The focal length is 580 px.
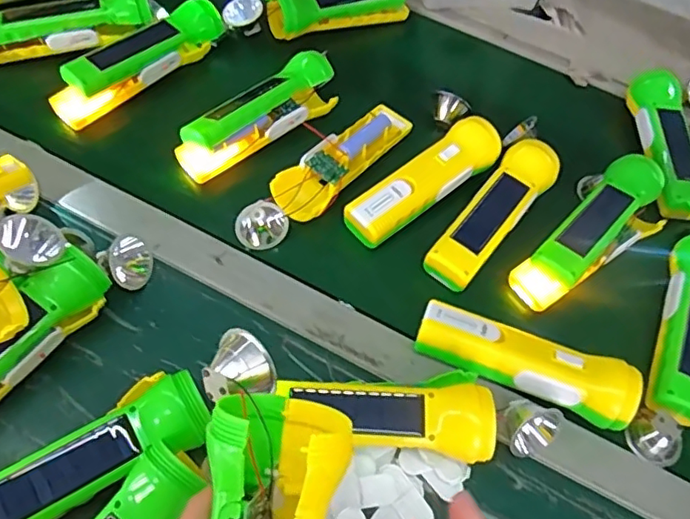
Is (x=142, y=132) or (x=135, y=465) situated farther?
(x=142, y=132)

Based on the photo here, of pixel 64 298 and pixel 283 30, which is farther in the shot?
pixel 283 30

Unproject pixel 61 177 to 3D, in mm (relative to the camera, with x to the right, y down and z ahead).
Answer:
(-271, -78, 548)

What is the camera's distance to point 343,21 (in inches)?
25.53

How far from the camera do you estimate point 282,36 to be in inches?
24.44

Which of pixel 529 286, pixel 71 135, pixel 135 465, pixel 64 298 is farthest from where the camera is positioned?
pixel 71 135

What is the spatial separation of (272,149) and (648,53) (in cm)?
49.0

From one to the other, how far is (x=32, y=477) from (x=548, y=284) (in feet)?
1.361

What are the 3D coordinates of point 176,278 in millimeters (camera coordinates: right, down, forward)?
(-139, 16, 476)

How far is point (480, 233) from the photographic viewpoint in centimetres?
50.3

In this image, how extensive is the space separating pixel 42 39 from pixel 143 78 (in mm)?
107

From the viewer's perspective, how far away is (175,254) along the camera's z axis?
48.5cm

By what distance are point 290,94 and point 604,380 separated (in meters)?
0.371

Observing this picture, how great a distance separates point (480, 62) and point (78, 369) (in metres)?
0.609

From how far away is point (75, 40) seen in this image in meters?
0.572

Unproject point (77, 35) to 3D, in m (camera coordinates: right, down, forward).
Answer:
(-0.266, -0.222, 0.570)

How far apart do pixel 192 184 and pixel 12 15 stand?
0.842ft

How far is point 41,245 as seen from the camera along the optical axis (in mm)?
406

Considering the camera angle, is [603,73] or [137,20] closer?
[137,20]

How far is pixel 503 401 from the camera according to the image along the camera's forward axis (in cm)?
43.0

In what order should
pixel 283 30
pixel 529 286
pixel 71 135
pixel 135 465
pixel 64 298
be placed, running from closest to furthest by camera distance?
1. pixel 135 465
2. pixel 64 298
3. pixel 529 286
4. pixel 71 135
5. pixel 283 30

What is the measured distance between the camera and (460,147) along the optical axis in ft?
1.745

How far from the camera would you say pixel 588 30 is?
0.706 m
